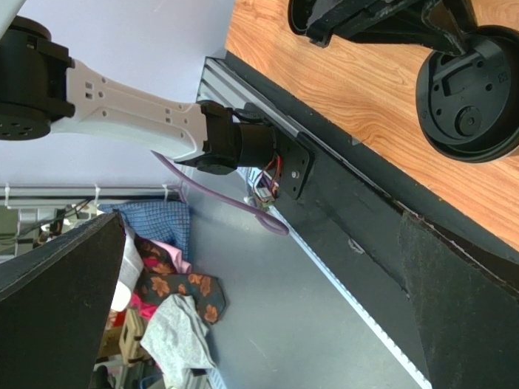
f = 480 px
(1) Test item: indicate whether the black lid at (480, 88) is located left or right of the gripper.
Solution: right
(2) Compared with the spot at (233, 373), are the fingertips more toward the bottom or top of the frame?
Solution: top
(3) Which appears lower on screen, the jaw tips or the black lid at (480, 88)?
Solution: the jaw tips
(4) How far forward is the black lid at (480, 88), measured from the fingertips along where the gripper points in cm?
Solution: 14.1
